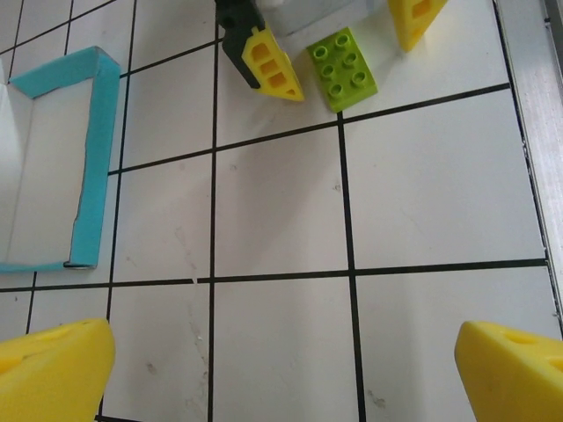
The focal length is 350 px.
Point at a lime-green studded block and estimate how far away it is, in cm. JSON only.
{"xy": [347, 79], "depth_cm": 22.8}
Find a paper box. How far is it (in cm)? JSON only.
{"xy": [57, 107], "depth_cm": 36.9}
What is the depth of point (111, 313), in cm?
27.9
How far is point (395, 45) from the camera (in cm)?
22.8
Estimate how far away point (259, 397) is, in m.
0.217
